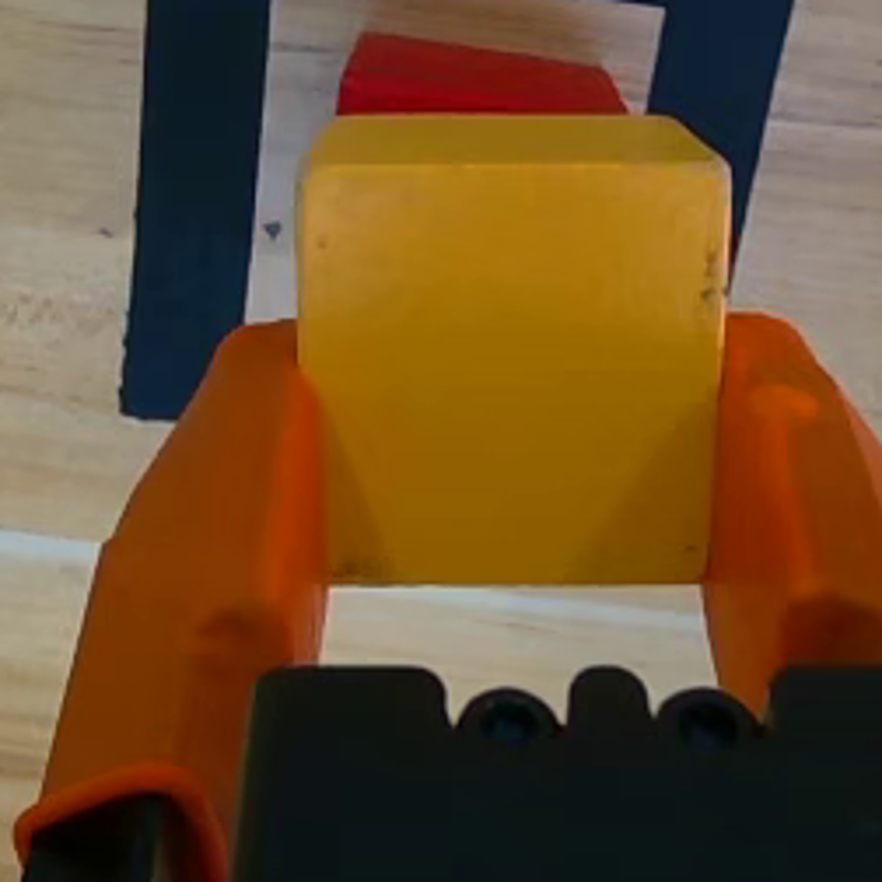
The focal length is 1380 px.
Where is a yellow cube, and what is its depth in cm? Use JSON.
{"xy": [509, 278], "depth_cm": 12.9}
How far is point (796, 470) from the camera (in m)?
0.114
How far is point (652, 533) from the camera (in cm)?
13.5
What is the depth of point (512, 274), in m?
0.128
